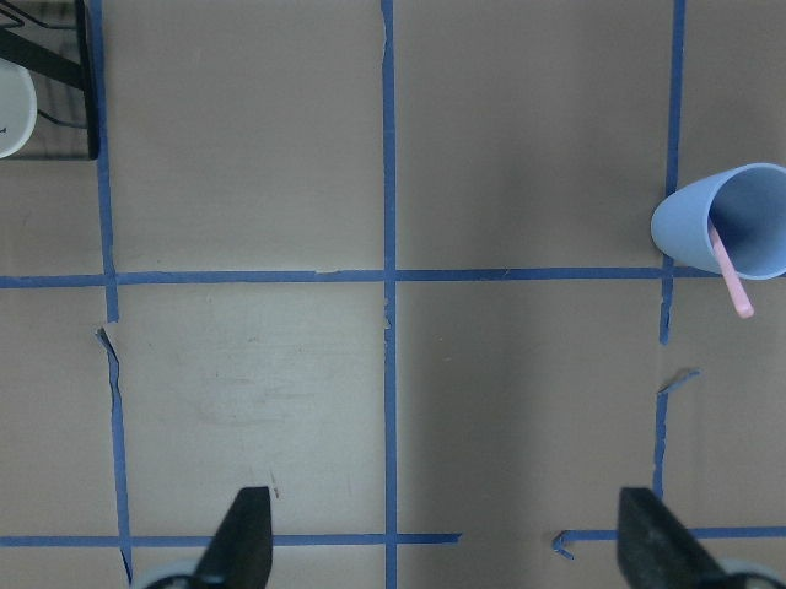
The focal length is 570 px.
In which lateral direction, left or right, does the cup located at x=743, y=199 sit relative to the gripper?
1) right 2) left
1
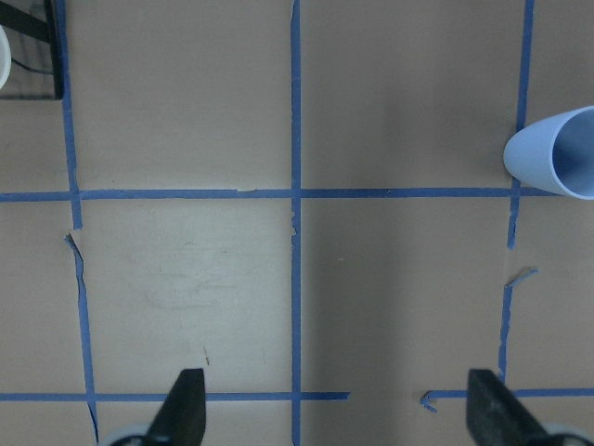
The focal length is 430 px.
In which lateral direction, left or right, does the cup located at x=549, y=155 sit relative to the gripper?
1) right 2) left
1
